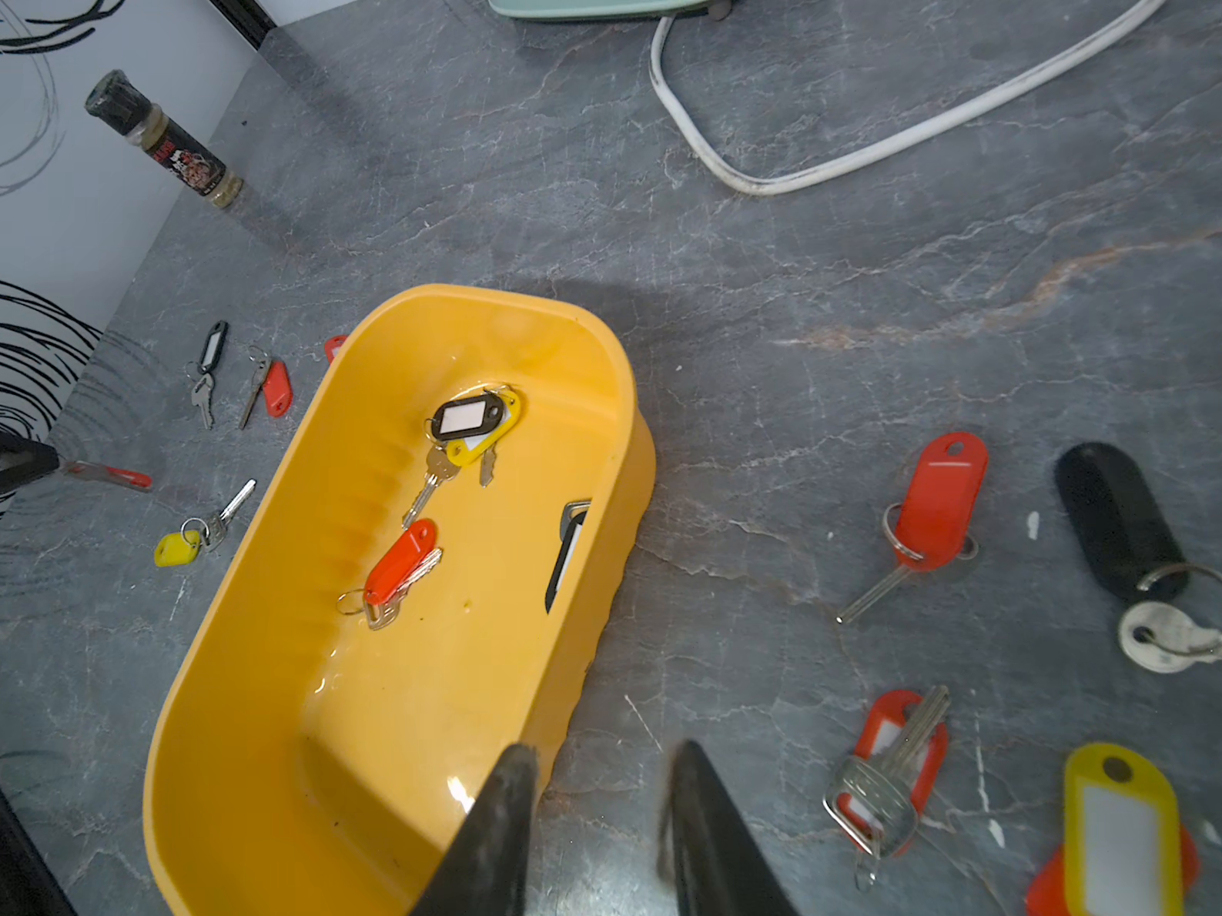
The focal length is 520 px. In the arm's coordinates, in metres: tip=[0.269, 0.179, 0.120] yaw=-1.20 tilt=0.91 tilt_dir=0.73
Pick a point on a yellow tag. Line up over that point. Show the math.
Yellow tag: at (1121, 819)
Spot straight below the gripper: (731, 715)
Gap right in the image ~ 0.105 m
Gap up in the image ~ -0.020 m
Image right, in the arm's axes = (cos(yaw), sin(yaw)) = (cos(-1.20), sin(-1.20)) = (0.362, -0.932)
Image up, in the arm's axes = (-sin(yaw), cos(yaw)) = (0.932, 0.362)
Move = gap right * image right + gap up * image up = 0.105 * (0.362, -0.932) + (-0.020) * (0.932, 0.362) = (0.019, -0.105) m
Goal = tip + move = (0.269, 0.179) + (0.019, -0.105) = (0.288, 0.074) m
Distance to move = sqrt(0.019**2 + (-0.105)**2) = 0.107 m
Already lined up (within 0.02 m)? 0.107 >= 0.02, so no
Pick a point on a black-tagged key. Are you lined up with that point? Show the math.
Black-tagged key: at (1126, 540)
Spot straight below the gripper: (731, 715)
Gap right in the image ~ 0.127 m
Gap up in the image ~ 0.050 m
Image right, in the arm's axes = (cos(yaw), sin(yaw)) = (cos(-1.20), sin(-1.20)) = (0.362, -0.932)
Image up, in the arm's axes = (-sin(yaw), cos(yaw)) = (0.932, 0.362)
Move = gap right * image right + gap up * image up = 0.127 * (0.362, -0.932) + 0.050 * (0.932, 0.362) = (0.093, -0.100) m
Goal = tip + move = (0.269, 0.179) + (0.093, -0.100) = (0.362, 0.079) m
Distance to move = sqrt(0.093**2 + (-0.100)**2) = 0.137 m
Lined up (within 0.02 m)? 0.137 >= 0.02, so no
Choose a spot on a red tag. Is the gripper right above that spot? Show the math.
Red tag: at (936, 511)
Spot straight below the gripper: (731, 715)
Gap right in the image ~ 0.076 m
Gap up in the image ~ 0.061 m
Image right, in the arm's axes = (cos(yaw), sin(yaw)) = (cos(-1.20), sin(-1.20)) = (0.362, -0.932)
Image up, in the arm's axes = (-sin(yaw), cos(yaw)) = (0.932, 0.362)
Move = gap right * image right + gap up * image up = 0.076 * (0.362, -0.932) + 0.061 * (0.932, 0.362) = (0.084, -0.049) m
Goal = tip + move = (0.269, 0.179) + (0.084, -0.049) = (0.353, 0.130) m
Distance to move = sqrt(0.084**2 + (-0.049)**2) = 0.097 m
Lined up (within 0.02 m)? 0.097 >= 0.02, so no
